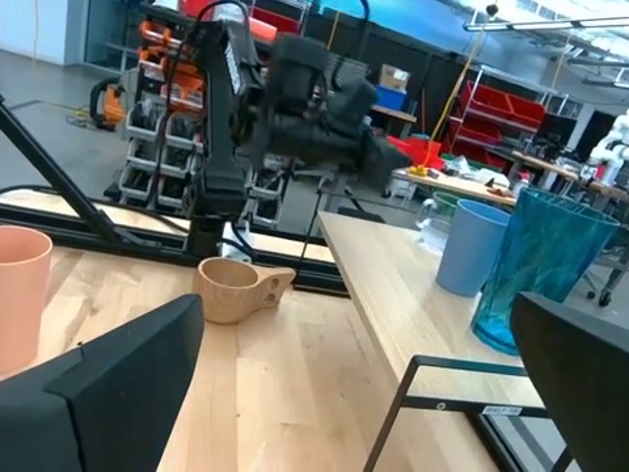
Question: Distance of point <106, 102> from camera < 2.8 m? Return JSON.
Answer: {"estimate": false}

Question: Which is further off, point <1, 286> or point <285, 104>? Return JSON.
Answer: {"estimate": "point <285, 104>"}

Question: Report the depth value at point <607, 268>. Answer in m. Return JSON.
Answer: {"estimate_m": 3.70}

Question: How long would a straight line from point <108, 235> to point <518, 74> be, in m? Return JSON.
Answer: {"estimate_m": 5.56}

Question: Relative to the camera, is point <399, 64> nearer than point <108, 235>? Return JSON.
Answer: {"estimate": false}

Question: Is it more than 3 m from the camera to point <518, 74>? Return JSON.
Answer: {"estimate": true}

